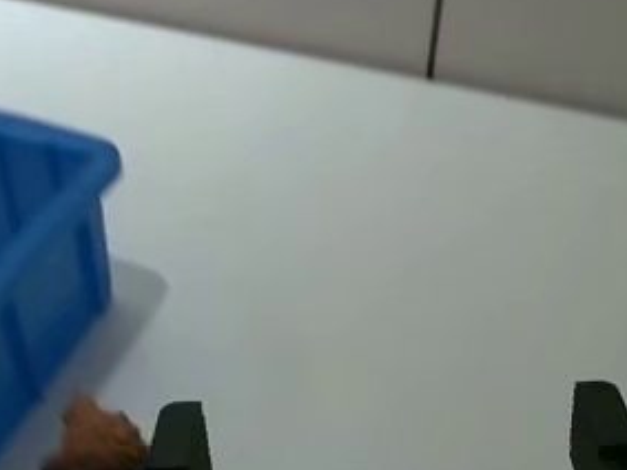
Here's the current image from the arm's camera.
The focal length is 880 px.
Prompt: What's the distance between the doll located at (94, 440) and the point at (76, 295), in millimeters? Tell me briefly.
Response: Just about 111 mm.

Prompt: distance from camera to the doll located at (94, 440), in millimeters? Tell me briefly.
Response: It's 236 mm away.

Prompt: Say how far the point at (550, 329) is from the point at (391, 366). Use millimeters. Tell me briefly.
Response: Best guess: 72 mm.

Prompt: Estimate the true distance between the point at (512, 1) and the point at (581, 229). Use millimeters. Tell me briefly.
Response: That's roughly 145 mm.

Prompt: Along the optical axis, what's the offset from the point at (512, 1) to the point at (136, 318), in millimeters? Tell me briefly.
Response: Something like -118 mm.

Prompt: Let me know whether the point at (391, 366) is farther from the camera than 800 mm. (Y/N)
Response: N

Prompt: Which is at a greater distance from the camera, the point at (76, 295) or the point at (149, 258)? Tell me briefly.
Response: The point at (149, 258), I'd say.

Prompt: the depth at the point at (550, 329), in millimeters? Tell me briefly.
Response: 364 mm, roughly.

